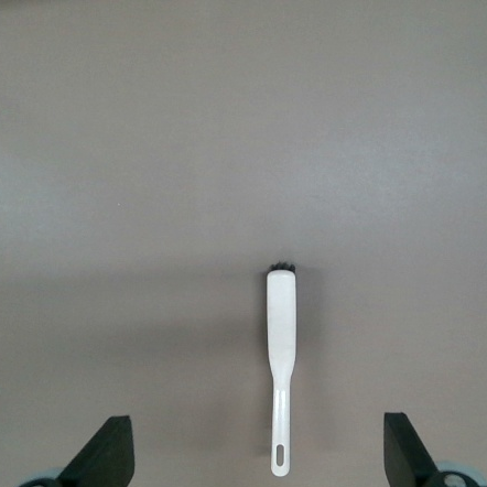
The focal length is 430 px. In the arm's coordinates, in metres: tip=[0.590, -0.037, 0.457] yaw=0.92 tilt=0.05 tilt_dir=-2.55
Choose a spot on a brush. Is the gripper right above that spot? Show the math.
Brush: pixel (280, 278)
Spot straight below the gripper: (290, 279)
Error right in the picture ≈ -0.014 m
Error up in the picture ≈ 0.002 m
Picture right, in the arm's axes = (cos(yaw), sin(yaw)) = (cos(0.92), sin(0.92)) = (0.606, 0.796)
Picture up, in the arm's axes = (-sin(yaw), cos(yaw)) = (-0.796, 0.606)
Move = error right · picture right + error up · picture up = -0.014 · (0.606, 0.796) + 0.002 · (-0.796, 0.606) = (-0.010, -0.010) m
Target = tip + move = (0.590, -0.037) + (-0.010, -0.010) = (0.580, -0.047) m
Length of the move = √((-0.010)² + (-0.010)²) = 0.014 m
Lined up (within 0.02 m)? 0.014 < 0.02, so yes
